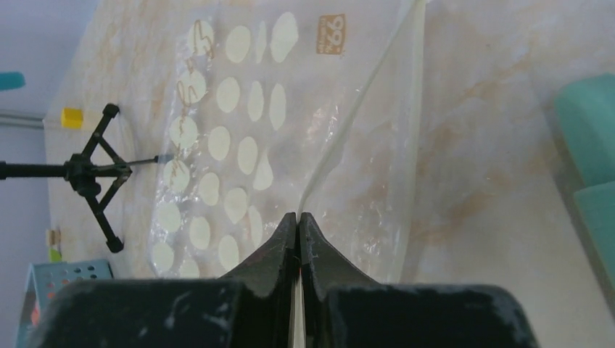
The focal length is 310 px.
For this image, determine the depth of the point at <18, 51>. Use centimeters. 56.7 centimeters
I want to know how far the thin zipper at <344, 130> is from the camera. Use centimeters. 18.8 centimeters
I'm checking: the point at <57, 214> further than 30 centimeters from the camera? Yes
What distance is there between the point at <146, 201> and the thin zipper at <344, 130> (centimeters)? 28.5 centimeters
